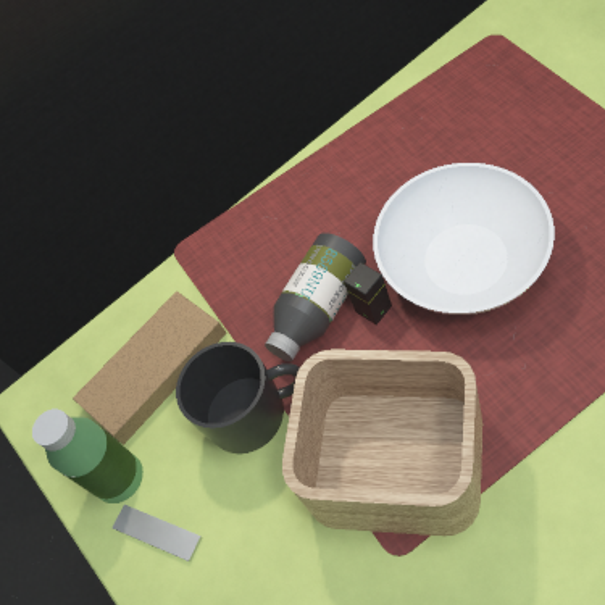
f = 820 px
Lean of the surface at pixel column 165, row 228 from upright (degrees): 0
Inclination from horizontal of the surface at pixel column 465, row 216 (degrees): 35
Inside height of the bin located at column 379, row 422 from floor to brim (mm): 77
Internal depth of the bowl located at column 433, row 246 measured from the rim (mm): 44
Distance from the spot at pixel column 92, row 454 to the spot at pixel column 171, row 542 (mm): 109
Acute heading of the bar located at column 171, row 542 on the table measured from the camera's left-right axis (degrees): 25
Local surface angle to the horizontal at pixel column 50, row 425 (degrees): 0
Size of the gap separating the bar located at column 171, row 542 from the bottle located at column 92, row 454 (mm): 5
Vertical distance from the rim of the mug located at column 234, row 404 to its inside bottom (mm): 66
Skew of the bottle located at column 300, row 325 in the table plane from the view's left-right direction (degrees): 59
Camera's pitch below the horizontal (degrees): 57
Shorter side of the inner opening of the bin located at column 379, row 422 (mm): 108
